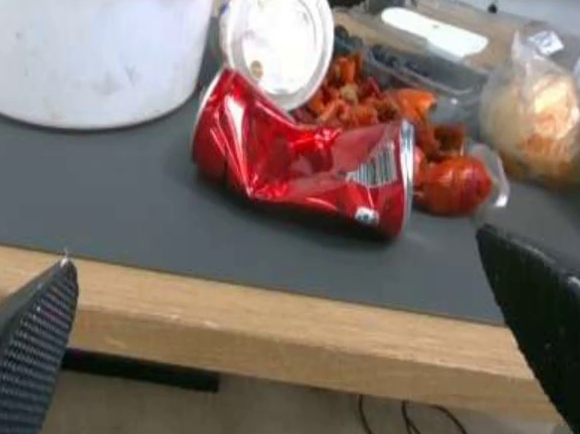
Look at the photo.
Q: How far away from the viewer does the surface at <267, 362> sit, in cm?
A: Somewhere near 24.7 cm.
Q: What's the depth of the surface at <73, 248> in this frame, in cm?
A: I'd say 25.0 cm.
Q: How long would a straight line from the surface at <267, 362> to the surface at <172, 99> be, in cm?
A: Just about 19.3 cm.
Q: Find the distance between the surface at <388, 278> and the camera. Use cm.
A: Close to 28.8 cm.
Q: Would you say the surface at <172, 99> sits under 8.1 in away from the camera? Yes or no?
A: no
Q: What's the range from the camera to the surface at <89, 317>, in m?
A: The depth is 0.230 m.
